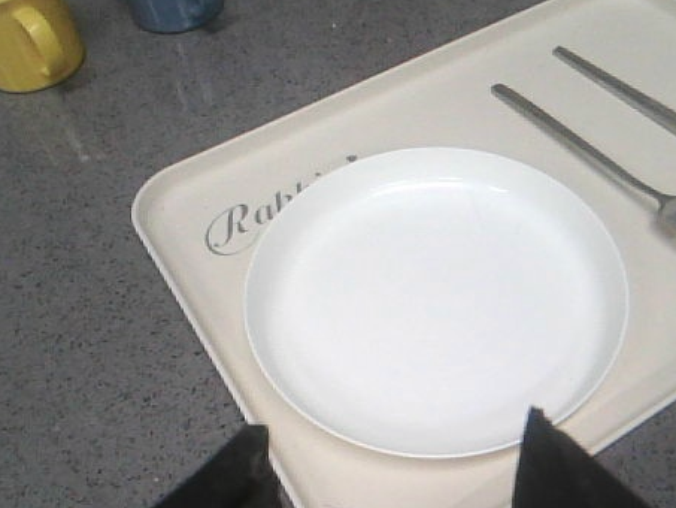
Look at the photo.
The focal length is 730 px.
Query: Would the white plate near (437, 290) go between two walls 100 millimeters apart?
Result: No.
